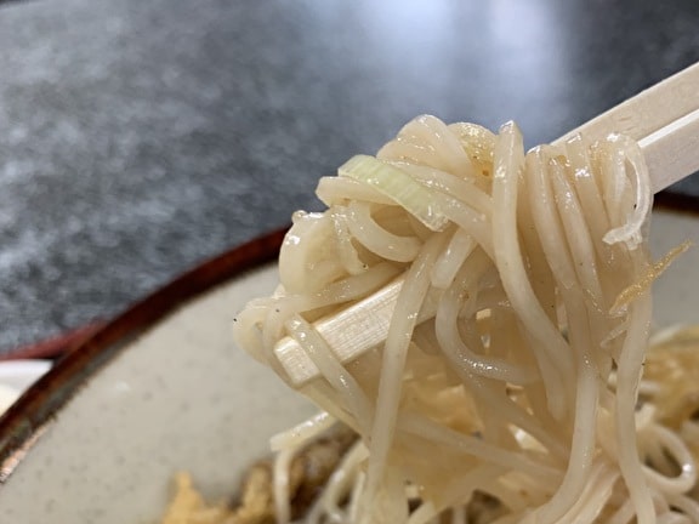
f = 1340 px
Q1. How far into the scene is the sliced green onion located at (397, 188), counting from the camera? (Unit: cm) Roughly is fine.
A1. 17 cm

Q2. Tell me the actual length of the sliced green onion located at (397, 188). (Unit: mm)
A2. 15 mm

